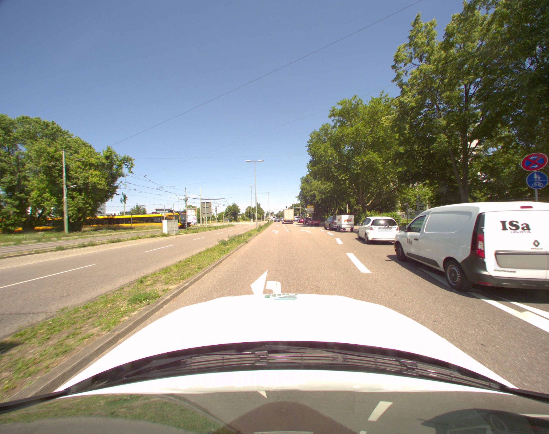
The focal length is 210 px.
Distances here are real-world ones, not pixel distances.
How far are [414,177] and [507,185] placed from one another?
29.4m

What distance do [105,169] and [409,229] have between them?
4448 cm

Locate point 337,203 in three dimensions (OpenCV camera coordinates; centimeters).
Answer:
(1509, -329, 4911)

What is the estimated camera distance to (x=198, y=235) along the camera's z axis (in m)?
22.5

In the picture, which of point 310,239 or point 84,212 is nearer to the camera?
point 310,239

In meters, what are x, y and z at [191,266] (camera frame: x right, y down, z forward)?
(-2.60, 1.53, 6.48)

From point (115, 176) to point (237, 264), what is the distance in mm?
38088

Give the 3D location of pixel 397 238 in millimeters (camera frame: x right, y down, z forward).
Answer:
(4249, 717, 7007)

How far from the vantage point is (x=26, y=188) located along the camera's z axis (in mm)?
31088

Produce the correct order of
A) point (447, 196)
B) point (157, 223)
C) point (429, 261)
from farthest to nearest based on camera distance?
point (157, 223) > point (447, 196) > point (429, 261)

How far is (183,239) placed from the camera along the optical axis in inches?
724

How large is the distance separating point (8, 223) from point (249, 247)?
39.1m

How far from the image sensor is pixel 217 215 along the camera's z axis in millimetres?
75682

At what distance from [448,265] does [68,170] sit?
136ft

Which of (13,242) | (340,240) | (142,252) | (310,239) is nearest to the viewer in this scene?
(142,252)

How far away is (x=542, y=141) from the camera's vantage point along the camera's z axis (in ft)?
36.7

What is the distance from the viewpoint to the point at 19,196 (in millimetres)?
29194

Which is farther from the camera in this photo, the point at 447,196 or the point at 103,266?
the point at 447,196

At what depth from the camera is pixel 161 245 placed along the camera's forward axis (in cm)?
1408

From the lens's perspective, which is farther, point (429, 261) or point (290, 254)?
point (290, 254)

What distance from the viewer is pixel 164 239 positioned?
63.6 feet

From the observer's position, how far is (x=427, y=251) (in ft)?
16.8

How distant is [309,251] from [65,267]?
31.0ft
